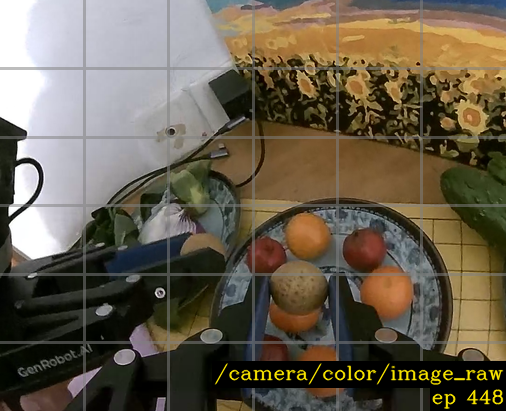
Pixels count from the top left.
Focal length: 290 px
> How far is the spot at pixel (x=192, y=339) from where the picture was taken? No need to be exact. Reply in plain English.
The camera is separated from the spot at pixel (x=192, y=339) by 8 centimetres.
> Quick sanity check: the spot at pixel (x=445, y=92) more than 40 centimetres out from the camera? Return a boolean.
False
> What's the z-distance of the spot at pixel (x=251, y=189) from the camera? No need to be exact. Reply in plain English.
Looking through the camera, the spot at pixel (x=251, y=189) is about 32 centimetres away.
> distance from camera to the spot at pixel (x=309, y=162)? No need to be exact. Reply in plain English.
The camera's distance to the spot at pixel (x=309, y=162) comes out to 31 centimetres.
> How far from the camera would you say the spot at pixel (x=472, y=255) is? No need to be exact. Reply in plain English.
The spot at pixel (x=472, y=255) has a depth from the camera of 17 centimetres.
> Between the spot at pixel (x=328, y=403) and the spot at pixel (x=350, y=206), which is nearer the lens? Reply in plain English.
Of the spot at pixel (x=350, y=206) and the spot at pixel (x=328, y=403), the lower depth value goes to the spot at pixel (x=328, y=403).
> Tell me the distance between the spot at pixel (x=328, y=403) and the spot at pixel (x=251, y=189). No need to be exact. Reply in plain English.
The Euclidean distance from the spot at pixel (x=328, y=403) to the spot at pixel (x=251, y=189) measures 23 centimetres.
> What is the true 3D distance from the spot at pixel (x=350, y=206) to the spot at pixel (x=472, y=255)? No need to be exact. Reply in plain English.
Measured point to point, the spot at pixel (x=350, y=206) and the spot at pixel (x=472, y=255) are 11 centimetres apart.
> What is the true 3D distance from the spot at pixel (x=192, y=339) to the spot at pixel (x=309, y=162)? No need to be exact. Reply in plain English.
The spot at pixel (x=192, y=339) and the spot at pixel (x=309, y=162) sit about 26 centimetres from each other.
